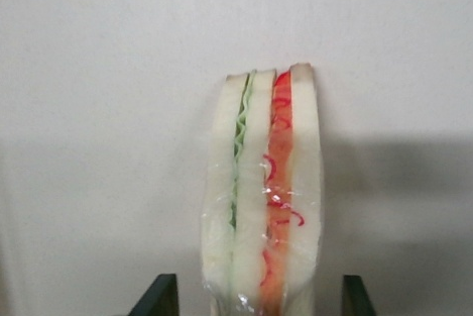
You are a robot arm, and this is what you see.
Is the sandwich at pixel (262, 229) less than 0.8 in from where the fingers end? Nope
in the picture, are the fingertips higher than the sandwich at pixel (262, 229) Nope
